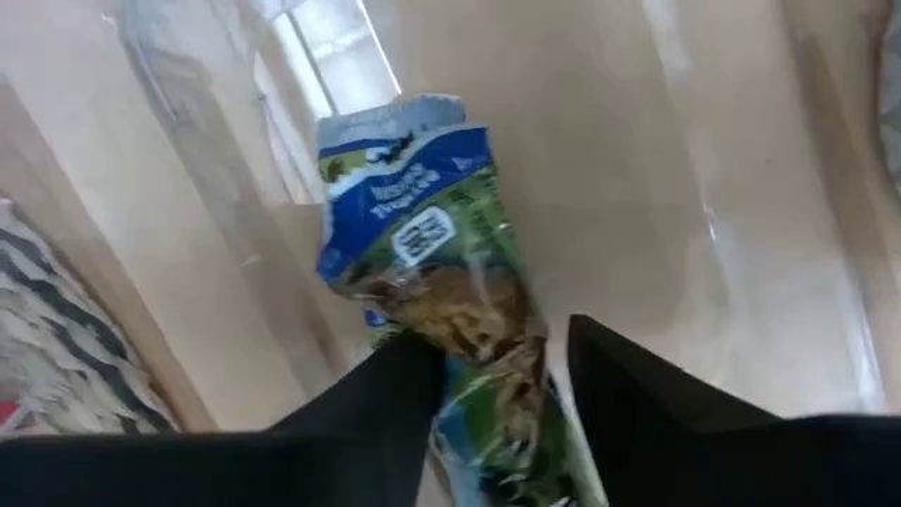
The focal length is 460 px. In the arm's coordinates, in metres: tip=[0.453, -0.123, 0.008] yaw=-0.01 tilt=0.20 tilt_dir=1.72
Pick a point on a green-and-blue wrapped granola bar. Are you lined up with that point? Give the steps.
Green-and-blue wrapped granola bar: pixel (431, 275)
Going straight down, the gripper lands at: (500, 332)
Offset right in the image ≈ -0.015 m
Offset up in the image ≈ 0.018 m
Image right, in the arm's axes = (cos(yaw), sin(yaw)) = (cos(-0.01), sin(-0.01)) = (1.000, -0.010)
Image up, in the arm's axes = (-sin(yaw), cos(yaw)) = (0.010, 1.000)
Move = offset right × image right + offset up × image up = -0.015 × (1.000, -0.010) + 0.018 × (0.010, 1.000) = (-0.015, 0.018) m
Goal = tip + move = (0.453, -0.123) + (-0.015, 0.018) = (0.438, -0.105) m
Length of the move = √((-0.015)² + 0.018²) = 0.023 m
Lined up (within 0.02 m)? 0.023 ≥ 0.02, so no
